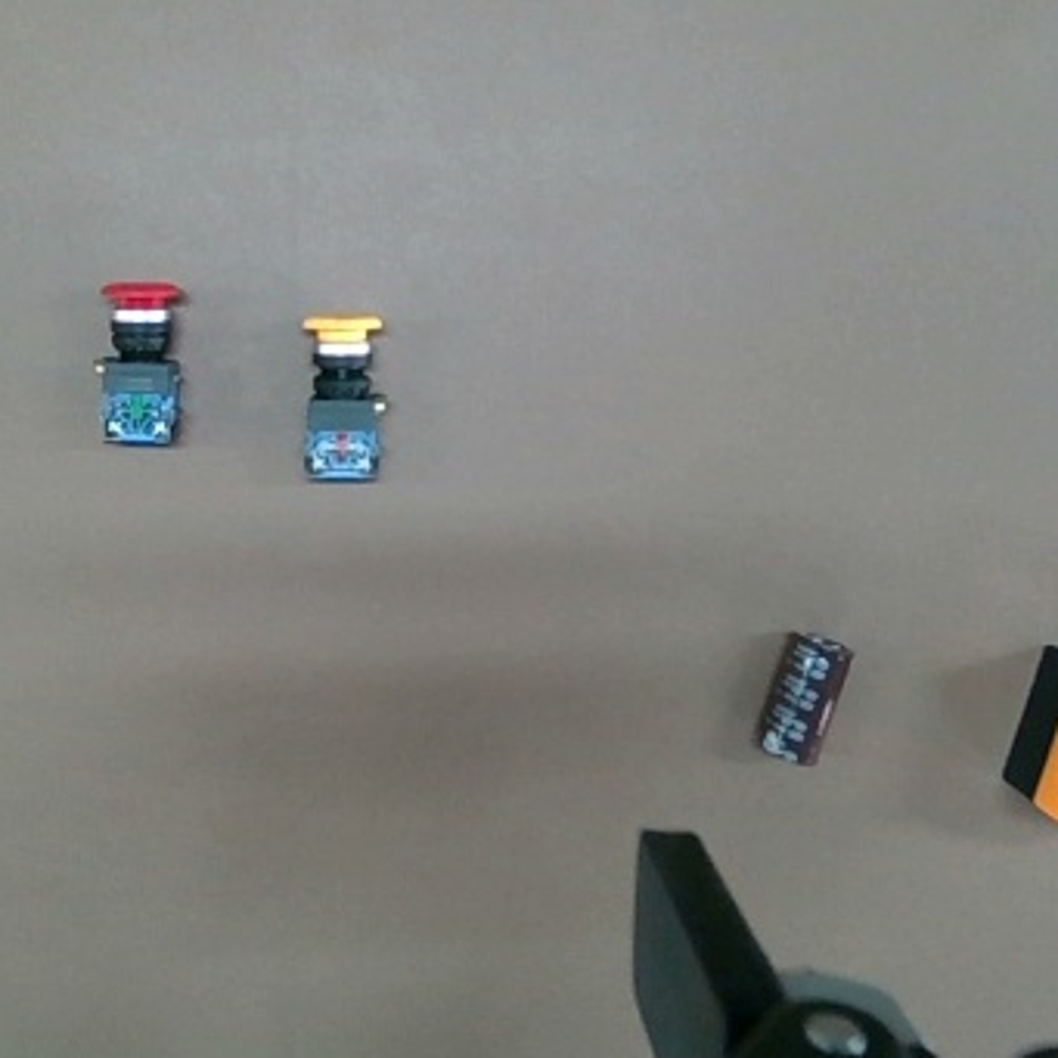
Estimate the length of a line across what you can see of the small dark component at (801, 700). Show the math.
True size ≈ 6.4 cm
Opposite edges: (781, 758), (823, 638)
Apparent size = √((823 - 781)² + (758 - 638)²) = 127 px
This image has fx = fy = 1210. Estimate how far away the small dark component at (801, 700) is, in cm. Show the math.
Depth = focal length × true size / apparent size = 1210 × 6.4 / 127 = 61.0 cm
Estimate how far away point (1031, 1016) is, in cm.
63.4
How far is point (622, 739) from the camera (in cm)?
62.3
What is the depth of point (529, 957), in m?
0.634
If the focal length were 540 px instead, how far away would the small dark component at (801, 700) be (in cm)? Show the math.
Depth = focal length × true size / apparent size = 540 × 6.4 / 127 = 27.2 cm
